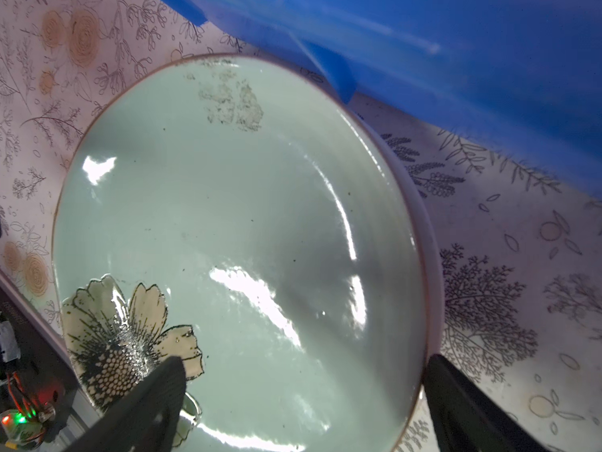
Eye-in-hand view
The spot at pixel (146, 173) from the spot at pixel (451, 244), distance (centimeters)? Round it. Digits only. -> 16
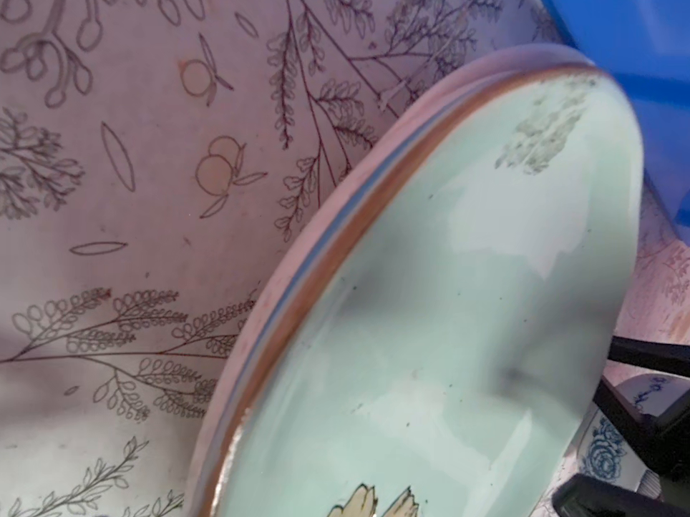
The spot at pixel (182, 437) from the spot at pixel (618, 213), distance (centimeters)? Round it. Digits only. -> 17
